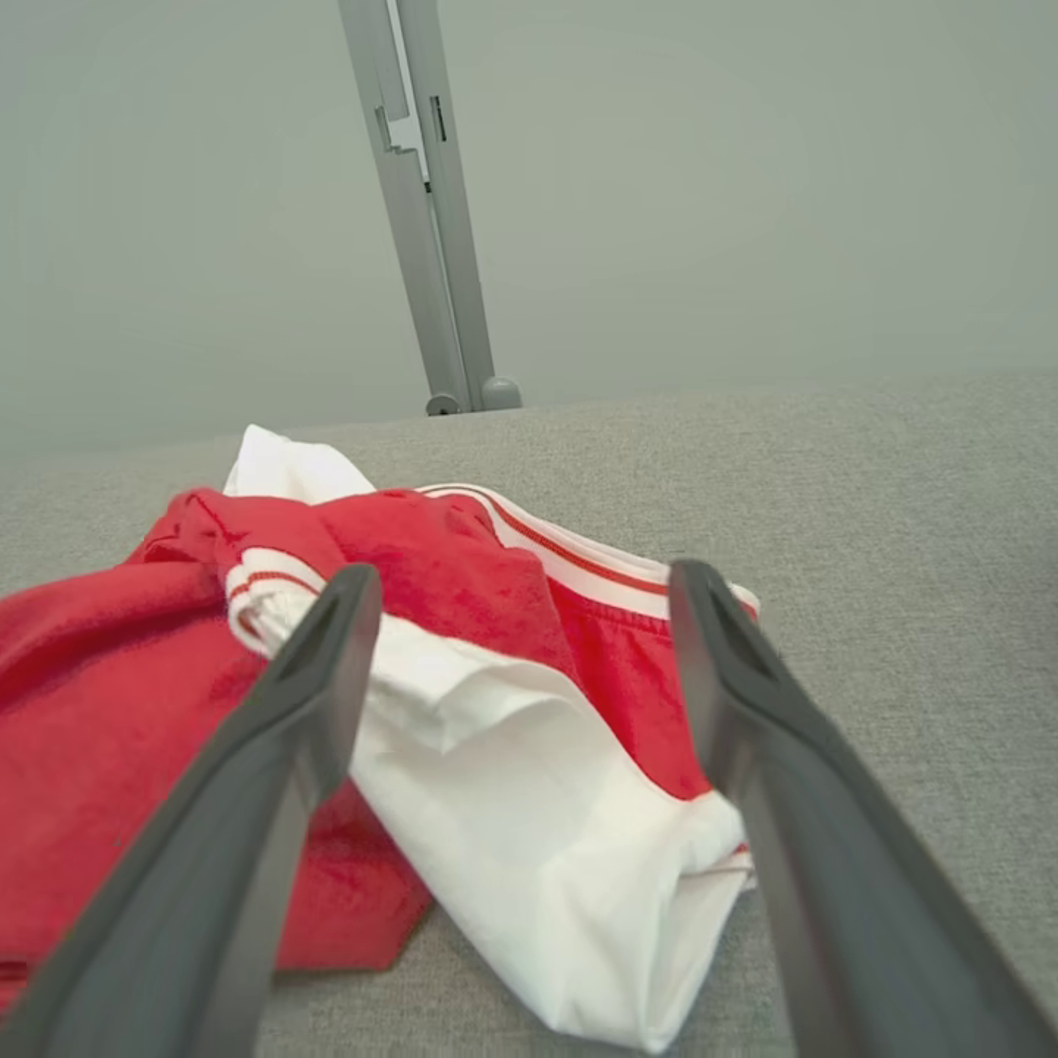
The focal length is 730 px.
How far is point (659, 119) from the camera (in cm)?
59.7
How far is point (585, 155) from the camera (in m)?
0.62
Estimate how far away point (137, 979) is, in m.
0.05
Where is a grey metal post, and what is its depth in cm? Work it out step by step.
Position in the image: (423, 207)
Edges: (387, 212), (466, 195)
Apparent span = sqrt((466 - 387)^2 + (212 - 195)^2) = 81 px
Real span ≈ 7.3 cm
Depth = focal length * real span / apparent span = 730 * 7.3 / 81 = 65.8 cm
